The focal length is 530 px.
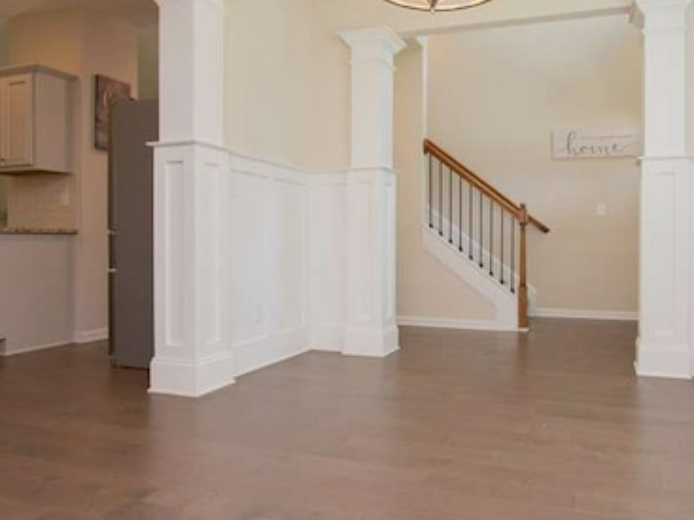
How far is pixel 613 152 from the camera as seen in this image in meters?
5.05

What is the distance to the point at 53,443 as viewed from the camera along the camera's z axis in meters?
2.35

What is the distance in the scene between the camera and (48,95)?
4.68 meters

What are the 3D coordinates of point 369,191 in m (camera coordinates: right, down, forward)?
(0.19, -0.49, 3.81)

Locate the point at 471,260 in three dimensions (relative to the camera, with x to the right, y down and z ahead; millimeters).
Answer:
(1215, -1, 4897)

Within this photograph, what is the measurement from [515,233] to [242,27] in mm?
3393

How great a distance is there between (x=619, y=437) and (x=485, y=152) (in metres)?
4.23

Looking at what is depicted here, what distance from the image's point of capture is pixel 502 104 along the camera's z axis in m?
5.63

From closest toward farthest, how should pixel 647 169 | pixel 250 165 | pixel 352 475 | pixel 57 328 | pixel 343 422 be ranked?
pixel 352 475
pixel 343 422
pixel 647 169
pixel 250 165
pixel 57 328

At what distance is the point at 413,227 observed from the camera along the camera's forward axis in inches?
198

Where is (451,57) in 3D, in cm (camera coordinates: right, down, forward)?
(122, -234, 587)

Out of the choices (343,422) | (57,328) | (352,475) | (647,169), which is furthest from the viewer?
(57,328)

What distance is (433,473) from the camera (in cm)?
181

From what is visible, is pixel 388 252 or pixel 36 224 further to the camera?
pixel 36 224

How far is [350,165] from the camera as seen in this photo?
12.7 feet

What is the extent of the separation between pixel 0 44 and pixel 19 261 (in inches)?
106

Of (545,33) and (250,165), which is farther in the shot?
(545,33)

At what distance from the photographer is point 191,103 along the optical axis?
116 inches

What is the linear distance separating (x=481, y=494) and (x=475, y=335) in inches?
113

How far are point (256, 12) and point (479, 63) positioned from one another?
10.4ft

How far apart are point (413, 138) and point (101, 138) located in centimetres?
270

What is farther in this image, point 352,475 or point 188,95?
point 188,95

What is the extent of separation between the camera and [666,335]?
2856 millimetres
